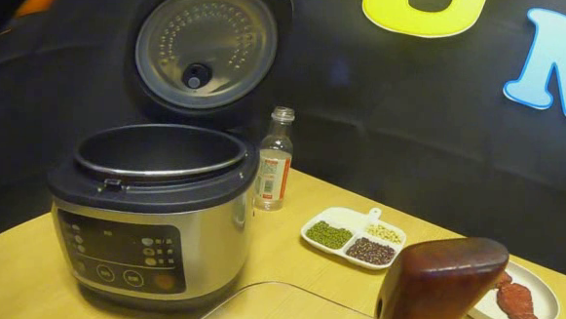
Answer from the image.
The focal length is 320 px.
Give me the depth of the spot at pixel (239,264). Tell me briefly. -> The depth is 31 cm.
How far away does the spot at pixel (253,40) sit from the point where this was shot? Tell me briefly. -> Estimated at 40 cm.
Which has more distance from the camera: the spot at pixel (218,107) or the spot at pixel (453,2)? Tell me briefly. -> Probably the spot at pixel (453,2).
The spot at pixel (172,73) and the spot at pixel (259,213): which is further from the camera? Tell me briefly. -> the spot at pixel (259,213)
